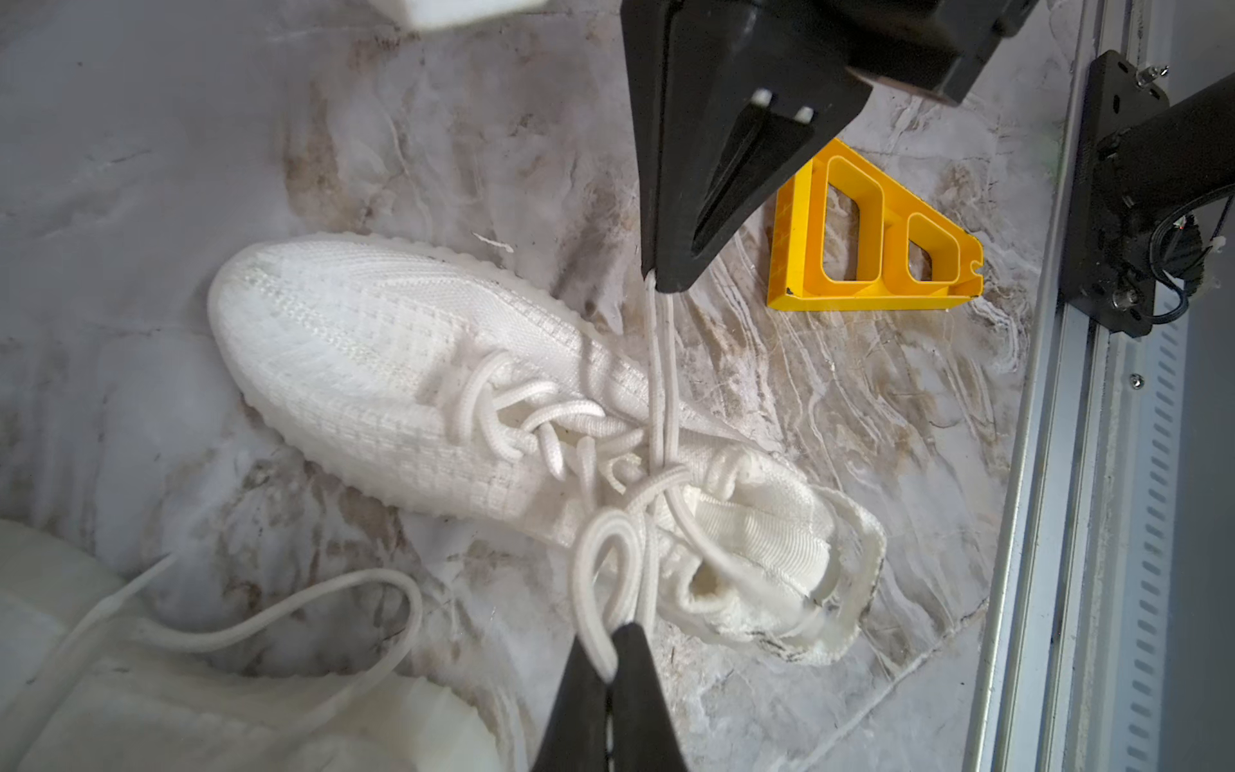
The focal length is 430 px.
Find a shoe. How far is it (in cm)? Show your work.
Pixel: (452, 392)
Edge pixels: (250, 247), (874, 590)
Apparent span = √((874 − 250)² + (590 − 247)²) = 712 px
Actual span ≈ 22.4 cm
Distance = focal length × actual span ÷ apparent span = 430 × 22.4 ÷ 712 = 13.5 cm
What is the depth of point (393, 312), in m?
0.143
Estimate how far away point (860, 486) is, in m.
0.223
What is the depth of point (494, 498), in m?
0.133
